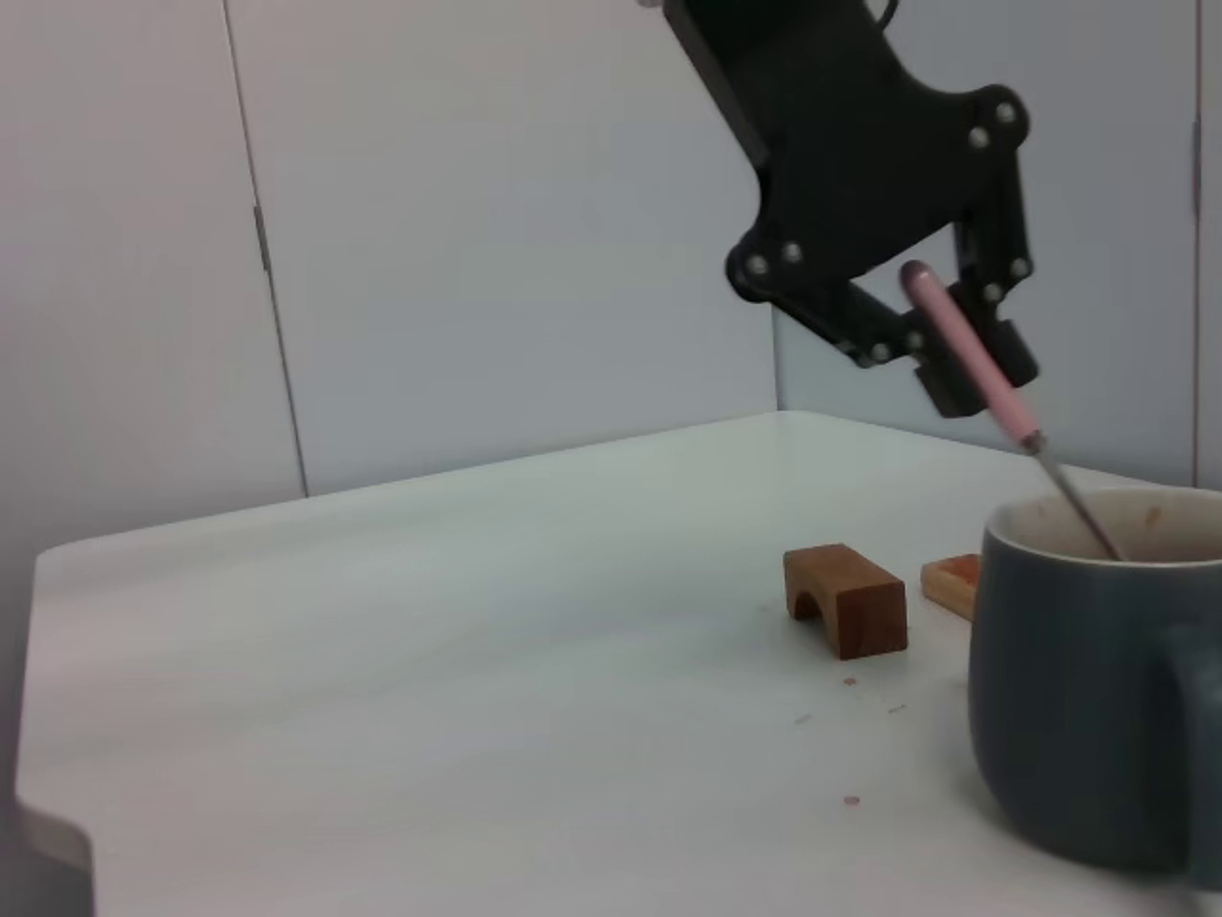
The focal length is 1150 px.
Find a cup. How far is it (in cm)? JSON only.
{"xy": [1096, 650], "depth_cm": 30.0}
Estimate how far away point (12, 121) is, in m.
0.746
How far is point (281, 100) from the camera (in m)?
0.803
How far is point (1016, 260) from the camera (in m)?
0.341
